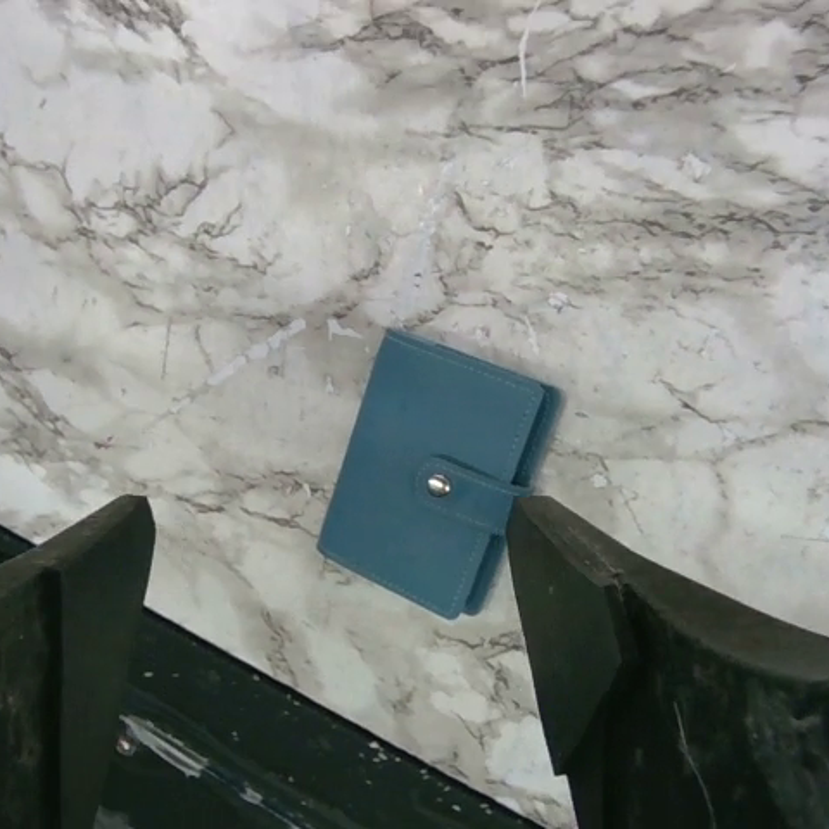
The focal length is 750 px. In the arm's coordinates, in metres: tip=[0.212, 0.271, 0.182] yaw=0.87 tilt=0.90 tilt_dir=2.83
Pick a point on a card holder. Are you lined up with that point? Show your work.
Card holder: at (455, 422)
Spot straight below the gripper: (518, 441)
Offset right in the picture: about -0.025 m
Offset up in the picture: about 0.006 m
Picture right, in the arm's axes = (cos(yaw), sin(yaw)) = (cos(0.87), sin(0.87)) = (0.645, 0.764)
Picture up, in the arm's axes = (-sin(yaw), cos(yaw)) = (-0.764, 0.645)
Move = offset right * picture right + offset up * picture up = -0.025 * (0.645, 0.764) + 0.006 * (-0.764, 0.645) = (-0.021, -0.015) m
New position = tip + move = (0.212, 0.271) + (-0.021, -0.015) = (0.191, 0.256) m
Length of the move = sqrt((-0.021)^2 + (-0.015)^2) = 0.026 m
Lined up (within 0.02 m)? 0.026 >= 0.02, so no
